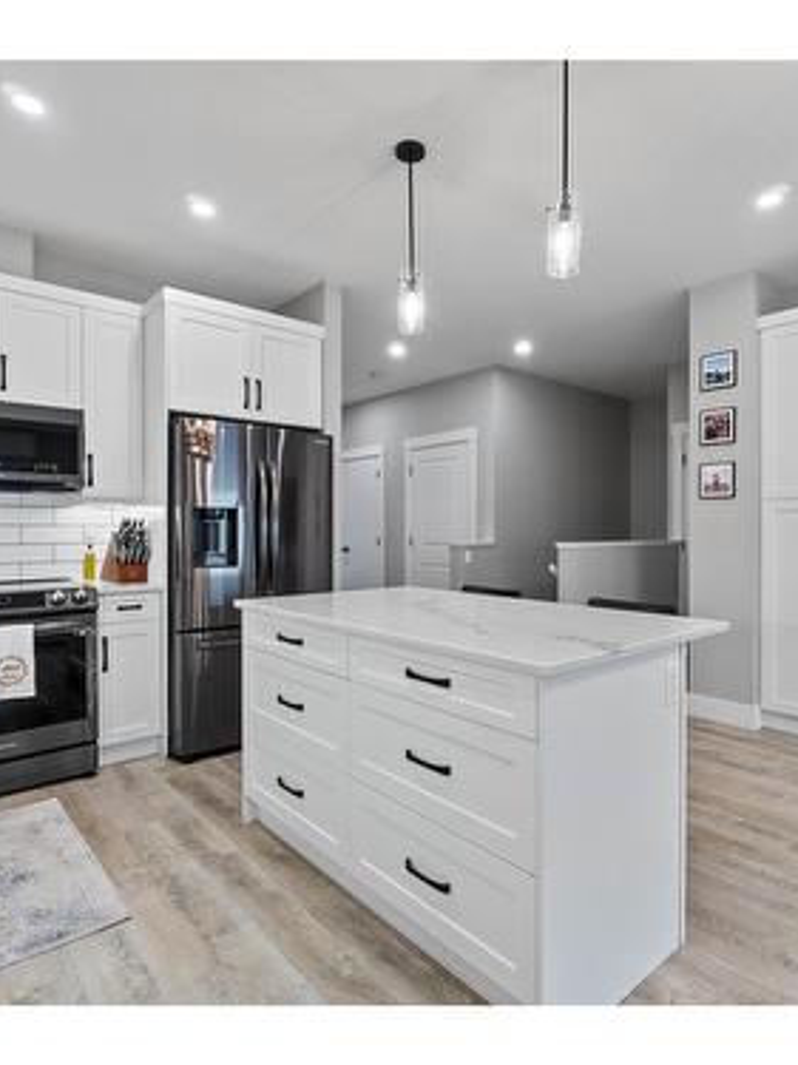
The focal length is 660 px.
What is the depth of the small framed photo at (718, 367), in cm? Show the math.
Edges: (718, 349), (718, 390)
True size ≈ 25.2 cm
Size in the image = 390 - 349 = 41 px
Distance = focal length × true size / size in the image = 660 × 25.2 / 41 = 405.7 cm
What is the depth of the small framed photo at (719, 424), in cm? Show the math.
Edges: (717, 407), (717, 446)
True size ≈ 23.9 cm
Size in the image = 446 - 407 = 39 px
Distance = focal length × true size / size in the image = 660 × 23.9 / 39 = 404.5 cm
